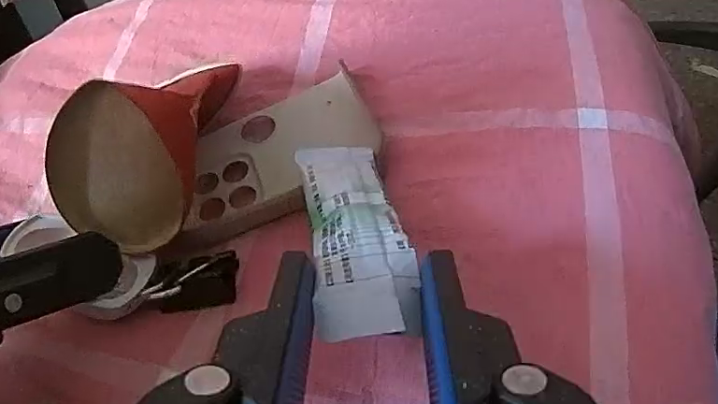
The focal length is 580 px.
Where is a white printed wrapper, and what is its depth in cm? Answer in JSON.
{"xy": [364, 256], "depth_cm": 12.3}
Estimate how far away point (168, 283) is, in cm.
15.5
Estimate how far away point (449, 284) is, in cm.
10.5
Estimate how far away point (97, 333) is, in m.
0.15
